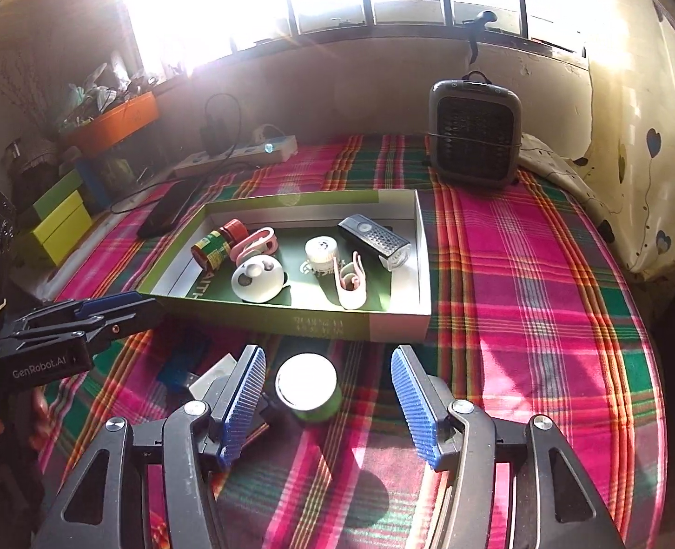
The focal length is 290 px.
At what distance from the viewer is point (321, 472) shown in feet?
0.441

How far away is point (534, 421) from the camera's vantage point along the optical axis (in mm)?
63

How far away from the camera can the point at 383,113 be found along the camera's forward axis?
18.07 inches

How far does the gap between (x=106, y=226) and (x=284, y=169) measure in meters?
0.387

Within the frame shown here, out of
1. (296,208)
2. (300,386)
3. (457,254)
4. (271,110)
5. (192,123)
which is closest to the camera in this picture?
(300,386)

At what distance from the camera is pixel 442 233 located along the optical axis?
0.873 feet

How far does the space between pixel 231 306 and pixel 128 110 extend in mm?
577

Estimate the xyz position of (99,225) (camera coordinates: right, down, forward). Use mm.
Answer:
(-499, -106, 442)

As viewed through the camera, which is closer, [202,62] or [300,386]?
[300,386]

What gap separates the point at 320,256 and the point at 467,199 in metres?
0.192

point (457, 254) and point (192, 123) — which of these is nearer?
point (457, 254)

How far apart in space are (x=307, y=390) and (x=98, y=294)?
0.327m

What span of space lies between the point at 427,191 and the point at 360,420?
269 mm

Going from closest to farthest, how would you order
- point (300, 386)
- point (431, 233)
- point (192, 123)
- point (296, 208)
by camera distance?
point (300, 386) < point (431, 233) < point (296, 208) < point (192, 123)

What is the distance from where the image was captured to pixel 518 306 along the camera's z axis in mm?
193

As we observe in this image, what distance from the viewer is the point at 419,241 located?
0.778 feet

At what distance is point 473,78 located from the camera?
0.922 feet

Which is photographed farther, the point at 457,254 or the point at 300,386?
the point at 457,254

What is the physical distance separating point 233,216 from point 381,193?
170mm

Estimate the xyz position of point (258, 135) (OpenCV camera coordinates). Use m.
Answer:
(-0.143, -0.256, 0.470)

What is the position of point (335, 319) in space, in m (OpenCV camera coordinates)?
(-0.001, 0.028, 0.178)

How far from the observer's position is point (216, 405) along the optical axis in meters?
0.076

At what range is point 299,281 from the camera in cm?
24.0
